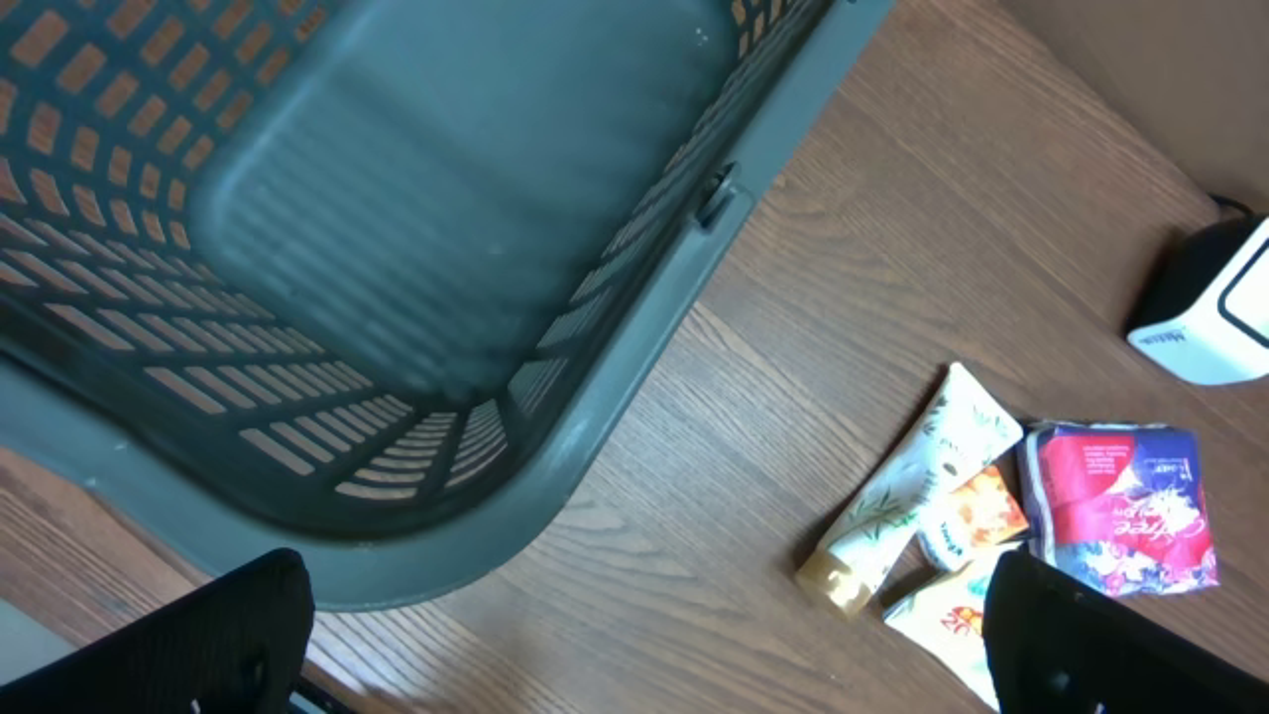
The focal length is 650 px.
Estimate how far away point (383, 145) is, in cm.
42.7
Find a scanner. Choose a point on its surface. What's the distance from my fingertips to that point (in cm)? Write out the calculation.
Where the fingertips would meet: at (630, 586), depth ≈ 9.5 cm
Scanner: at (1212, 308), depth ≈ 48.6 cm
Forward = object depth - fingertip depth = 48.6 - 9.5 = 39.1 cm
Right of the fingertips ≈ 44.0 cm
Down from the fingertips ≈ -7.2 cm
Total distance = sqrt(forward^2 + right^2 + down^2) = sqrt(39.1^2 + 44.0^2 + (-7.2)^2) = 59.3 cm
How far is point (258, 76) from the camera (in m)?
0.39
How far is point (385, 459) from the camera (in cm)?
26.8
